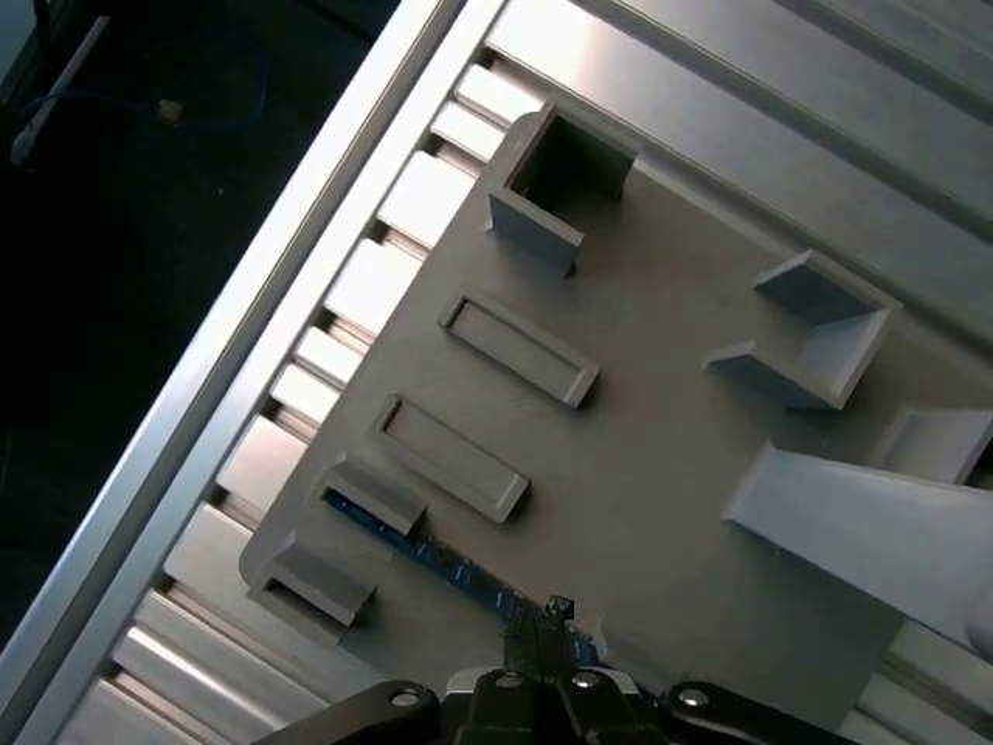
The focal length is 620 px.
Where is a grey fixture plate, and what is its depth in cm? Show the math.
Pixel: (615, 528)
Edges: (384, 328), (887, 642)
Size in pixels = √((887 - 384)² + (642 - 328)²) = 593 px
Real size ≈ 21.6 cm
Distance from the camera = focal length × real size / size in pixels = 620 × 21.6 / 593 = 22.6 cm
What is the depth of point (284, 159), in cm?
107.6
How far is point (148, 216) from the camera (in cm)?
108.7
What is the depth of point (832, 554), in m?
0.147
